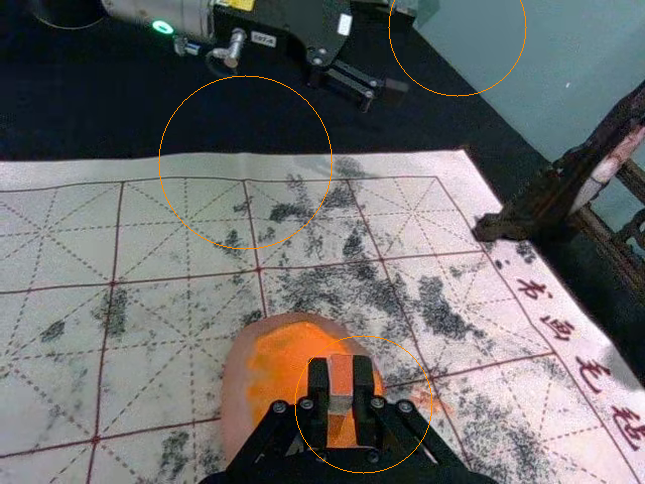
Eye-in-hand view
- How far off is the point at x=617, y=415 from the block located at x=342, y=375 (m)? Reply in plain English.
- The vector from the block located at x=342, y=375 to the point at x=617, y=415 has a length of 0.217 metres.
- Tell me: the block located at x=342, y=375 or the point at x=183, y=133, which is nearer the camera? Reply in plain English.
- Of the block located at x=342, y=375 and the point at x=183, y=133, nearest the camera position is the block located at x=342, y=375.
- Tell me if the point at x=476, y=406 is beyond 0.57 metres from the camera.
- no
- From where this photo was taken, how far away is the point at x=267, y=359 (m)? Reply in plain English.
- In camera coordinates, the point at x=267, y=359 has a depth of 0.232 metres.
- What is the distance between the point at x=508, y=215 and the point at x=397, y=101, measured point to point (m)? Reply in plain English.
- The Euclidean distance from the point at x=508, y=215 to the point at x=397, y=101 measures 0.138 metres.
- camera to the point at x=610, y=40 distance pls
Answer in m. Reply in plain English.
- Seen from the camera, the point at x=610, y=40 lies at a depth of 0.383 metres.
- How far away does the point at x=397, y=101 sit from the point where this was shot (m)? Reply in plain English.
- The z-distance from the camera to the point at x=397, y=101 is 0.285 metres.
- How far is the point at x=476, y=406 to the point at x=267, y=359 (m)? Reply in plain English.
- A straight line from the point at x=476, y=406 to the point at x=267, y=359 would be 0.134 metres long.
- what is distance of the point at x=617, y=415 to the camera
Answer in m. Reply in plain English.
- Judging by eye, the point at x=617, y=415 is 0.254 metres from the camera.
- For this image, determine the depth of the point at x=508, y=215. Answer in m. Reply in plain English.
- The depth of the point at x=508, y=215 is 0.333 metres.
